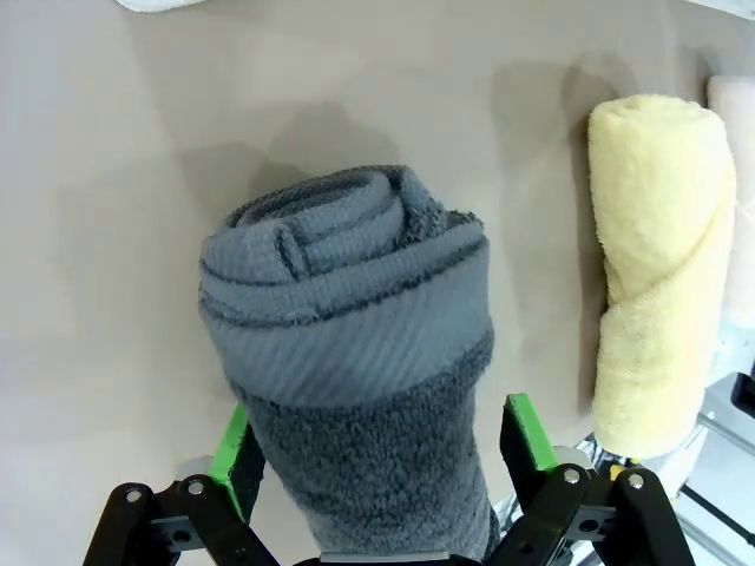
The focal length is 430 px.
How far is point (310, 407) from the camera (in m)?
0.094
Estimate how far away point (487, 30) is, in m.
0.155
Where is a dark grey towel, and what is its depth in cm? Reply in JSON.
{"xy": [355, 355], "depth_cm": 9.0}
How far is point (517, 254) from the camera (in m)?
0.199
